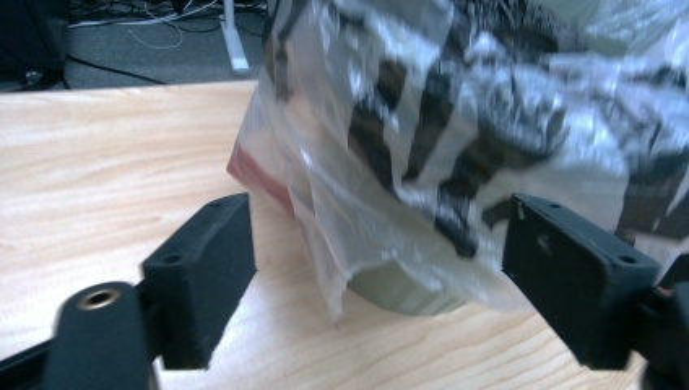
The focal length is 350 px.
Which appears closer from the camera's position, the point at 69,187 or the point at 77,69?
the point at 69,187

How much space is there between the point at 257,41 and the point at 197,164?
1550 mm

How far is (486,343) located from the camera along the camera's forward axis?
266 millimetres

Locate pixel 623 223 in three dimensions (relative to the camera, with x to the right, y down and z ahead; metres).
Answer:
(0.112, 0.011, 0.141)

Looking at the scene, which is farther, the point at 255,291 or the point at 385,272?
the point at 255,291

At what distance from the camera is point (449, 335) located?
0.26 metres

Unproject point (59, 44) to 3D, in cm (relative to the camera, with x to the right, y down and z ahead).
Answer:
(-97.2, -51.4, 119.2)

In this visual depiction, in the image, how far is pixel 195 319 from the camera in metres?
0.07

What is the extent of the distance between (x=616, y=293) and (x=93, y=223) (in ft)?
1.02

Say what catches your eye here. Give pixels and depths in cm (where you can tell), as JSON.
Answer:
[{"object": "bin", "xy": [407, 288], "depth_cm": 24.1}, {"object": "hanging bag", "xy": [455, 147]}]

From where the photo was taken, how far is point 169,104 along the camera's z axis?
1.184 ft

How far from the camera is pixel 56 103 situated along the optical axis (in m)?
0.33

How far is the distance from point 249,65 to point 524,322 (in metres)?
1.52

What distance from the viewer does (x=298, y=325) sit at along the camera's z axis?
24.9cm

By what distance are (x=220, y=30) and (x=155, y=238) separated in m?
1.69

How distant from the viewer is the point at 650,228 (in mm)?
142

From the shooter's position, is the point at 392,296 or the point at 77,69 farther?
the point at 77,69

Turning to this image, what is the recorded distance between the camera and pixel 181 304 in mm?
66
